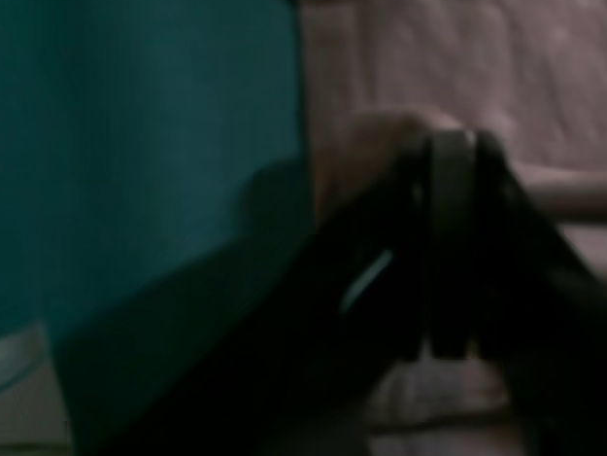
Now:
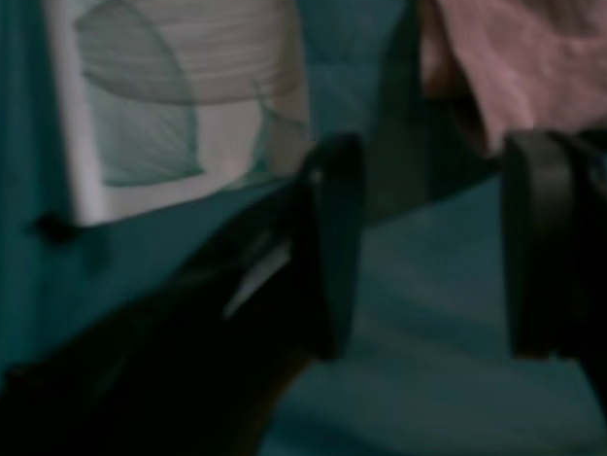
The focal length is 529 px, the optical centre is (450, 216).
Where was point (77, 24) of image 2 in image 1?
out of view
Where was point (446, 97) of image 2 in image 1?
out of view
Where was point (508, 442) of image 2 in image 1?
out of view
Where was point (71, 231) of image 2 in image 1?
out of view
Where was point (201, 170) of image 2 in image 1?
out of view
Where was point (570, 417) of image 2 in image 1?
out of view
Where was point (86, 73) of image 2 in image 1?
out of view
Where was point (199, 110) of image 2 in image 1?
out of view
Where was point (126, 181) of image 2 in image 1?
out of view
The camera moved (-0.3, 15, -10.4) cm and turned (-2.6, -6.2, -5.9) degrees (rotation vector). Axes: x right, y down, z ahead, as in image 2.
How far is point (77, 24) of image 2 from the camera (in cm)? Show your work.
In image 1: out of view, so can't triangulate
Estimated depth ≈ 24.3 cm
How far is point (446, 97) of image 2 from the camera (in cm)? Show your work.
In image 1: out of view, so can't triangulate
Estimated depth ≈ 23.4 cm
